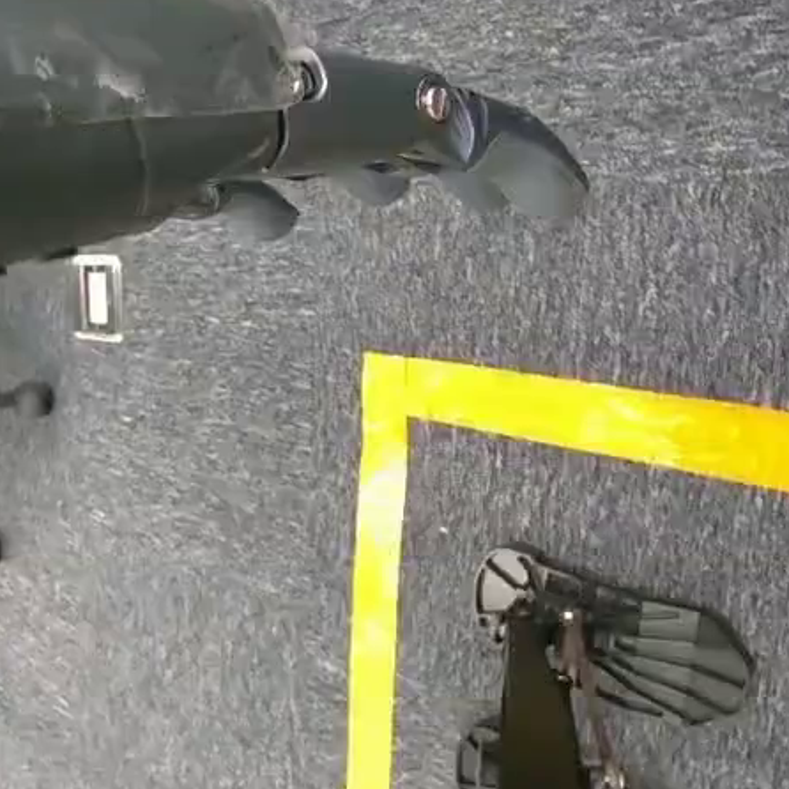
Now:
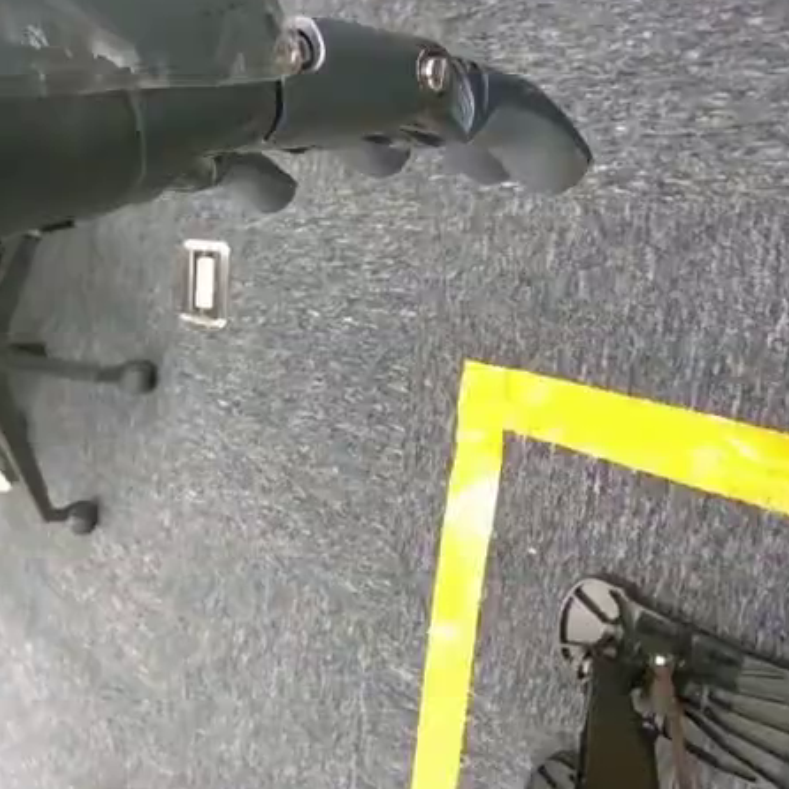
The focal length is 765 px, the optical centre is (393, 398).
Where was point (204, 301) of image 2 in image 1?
[99, 317]
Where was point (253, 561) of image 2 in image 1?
[171, 575]
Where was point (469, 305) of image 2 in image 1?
[365, 299]
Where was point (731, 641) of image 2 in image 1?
[631, 589]
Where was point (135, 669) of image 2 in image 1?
[54, 703]
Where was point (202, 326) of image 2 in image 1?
[98, 342]
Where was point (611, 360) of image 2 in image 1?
[501, 340]
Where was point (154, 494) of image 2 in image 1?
[61, 520]
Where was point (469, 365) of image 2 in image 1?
[369, 357]
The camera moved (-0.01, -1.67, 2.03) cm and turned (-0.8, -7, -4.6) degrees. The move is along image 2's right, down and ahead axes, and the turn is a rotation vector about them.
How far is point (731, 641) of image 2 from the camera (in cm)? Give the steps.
Match in image 1: (631, 589)
Lens distortion: small
Corrected for the turn = (631, 589) rotated by (0.8, 7, 4.6) degrees = (720, 609)
Disparity in y = 609 - 641 = -32 px
Pixels from centre = 609 - 398 = 211 px
Depth = (focal length * move down - pixels from centre * move ahead) / disparity = (765 * (-1.67) - 211 * 2.03) / (-32) = (-1277.55 - 428.33) / (-32) = -1705.88 / (-32) = 53.3 cm
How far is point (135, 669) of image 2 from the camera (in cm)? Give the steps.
Match in image 1: (54, 703)
Lens distortion: small
Corrected for the turn = (54, 703) rotated by (0.8, 7, 4.6) degrees = (141, 654)
Disparity in y = 654 - 669 = -15 px
Pixels from centre = 654 - 398 = 256 px
Depth = (focal length * move down - pixels from centre * move ahead) / disparity = (765 * (-1.67) - 256 * 2.03) / (-15) = (-1277.55 - 519.68) / (-15) = -1797.23 / (-15) = 119.8 cm
